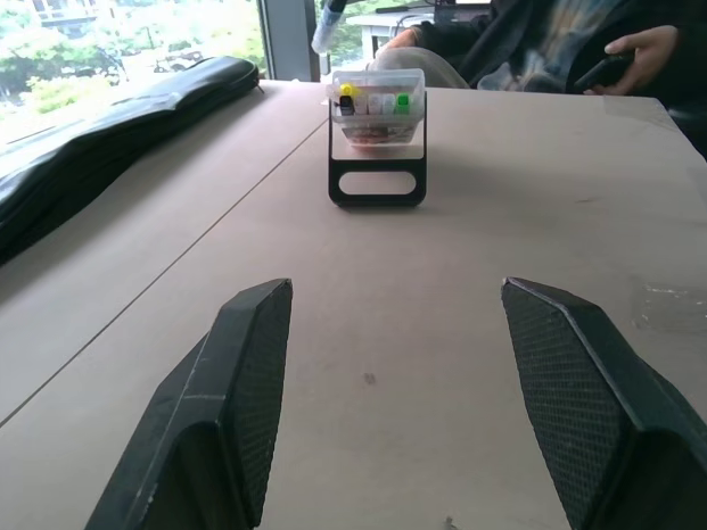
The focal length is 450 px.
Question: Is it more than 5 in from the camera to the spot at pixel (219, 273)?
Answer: Yes

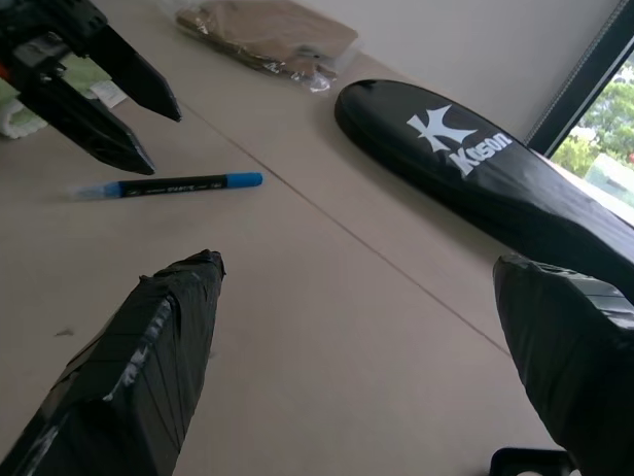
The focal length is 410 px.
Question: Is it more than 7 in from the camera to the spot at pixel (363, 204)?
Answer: Yes

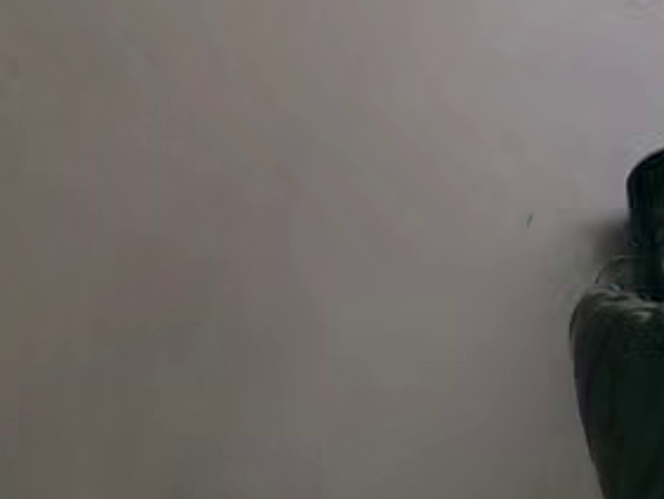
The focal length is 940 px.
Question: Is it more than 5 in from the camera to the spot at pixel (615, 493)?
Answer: No

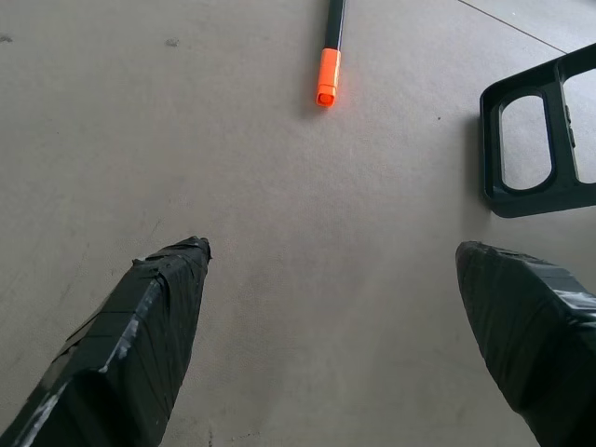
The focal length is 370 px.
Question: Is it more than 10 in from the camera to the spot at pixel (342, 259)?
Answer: No

